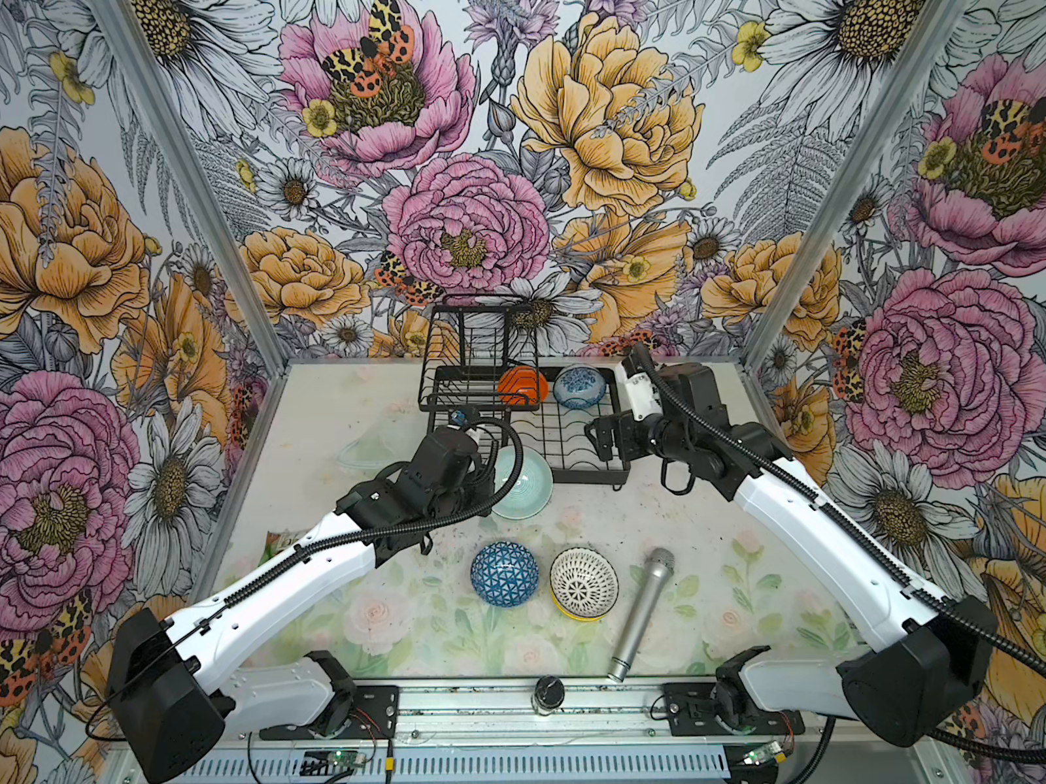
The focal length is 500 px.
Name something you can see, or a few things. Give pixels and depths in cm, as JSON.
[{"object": "blue floral ceramic bowl", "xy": [580, 387], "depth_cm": 115.4}, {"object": "silver microphone", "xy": [660, 562], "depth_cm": 86.3}, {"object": "white patterned yellow bowl", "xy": [584, 583], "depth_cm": 85.1}, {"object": "black knob on rail", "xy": [549, 691], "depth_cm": 68.6}]
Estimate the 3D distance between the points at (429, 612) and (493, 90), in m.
0.887
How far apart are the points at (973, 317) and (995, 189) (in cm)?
17.1
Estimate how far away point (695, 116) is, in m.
0.855
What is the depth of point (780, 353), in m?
1.164
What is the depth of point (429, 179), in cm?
93.7
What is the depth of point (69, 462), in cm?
65.9
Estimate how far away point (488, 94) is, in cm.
82.7
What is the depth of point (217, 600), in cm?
44.1
